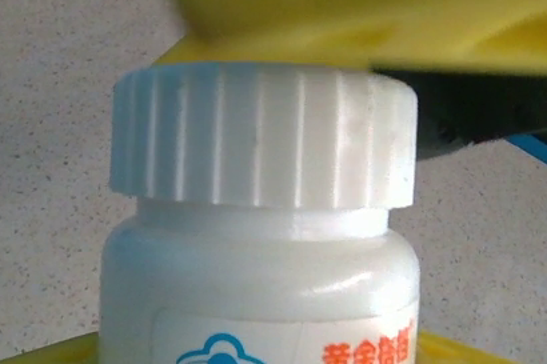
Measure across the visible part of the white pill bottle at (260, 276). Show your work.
Real size ≈ 3.8 cm
Endpoints: (102, 273), (419, 280)
Apparent size = √((419 - 102)² + (280 - 273)²) = 317 px
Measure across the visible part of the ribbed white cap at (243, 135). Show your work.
Real size ≈ 3.6 cm
Endpoints: (112, 129), (415, 143)
Apparent size = √((415 - 112)² + (143 - 129)²) = 303 px
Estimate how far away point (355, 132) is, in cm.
5.5
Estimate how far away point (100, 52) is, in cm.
52.1
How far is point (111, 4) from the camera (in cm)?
58.9
